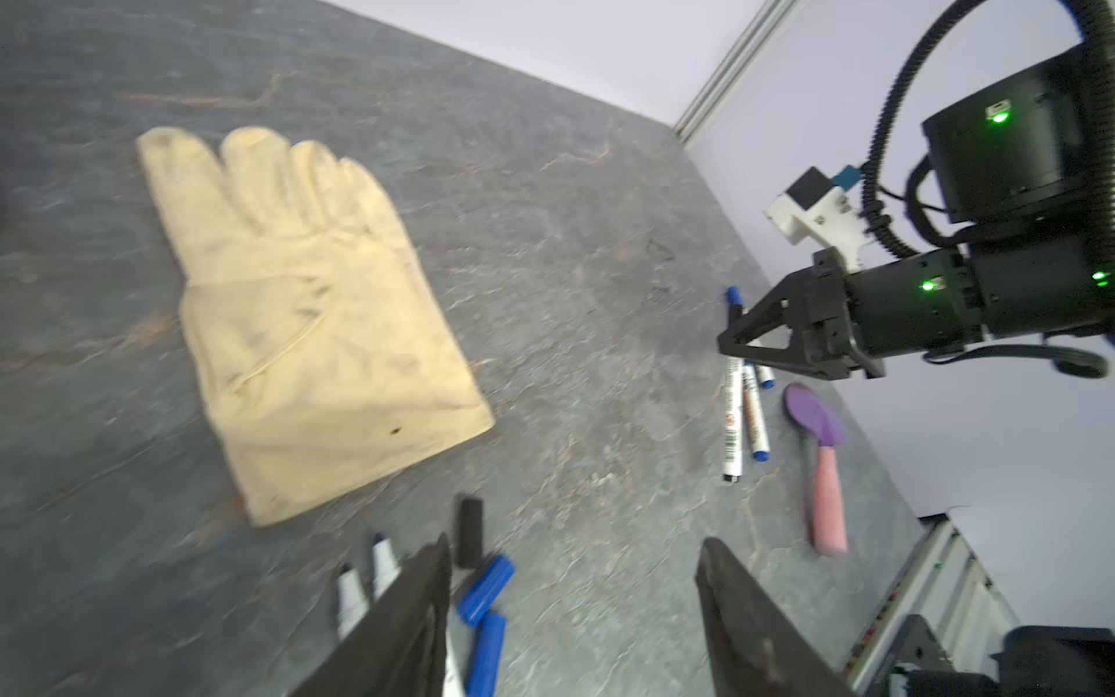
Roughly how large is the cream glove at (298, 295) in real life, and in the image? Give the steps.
True size ≈ 24.2 cm
Edge pixels: (229, 134), (377, 479)
Size in the image = √((377 − 229)² + (479 − 134)²) = 375 px
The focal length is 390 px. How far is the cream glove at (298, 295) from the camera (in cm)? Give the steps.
Depth = focal length × true size / size in the image = 390 × 24.2 / 375 = 25.2 cm
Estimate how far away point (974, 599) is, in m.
0.47
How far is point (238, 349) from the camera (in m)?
0.21
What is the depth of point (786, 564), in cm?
34.4
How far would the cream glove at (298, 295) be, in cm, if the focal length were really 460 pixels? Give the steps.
Depth = focal length × true size / size in the image = 460 × 24.2 / 375 = 29.7 cm
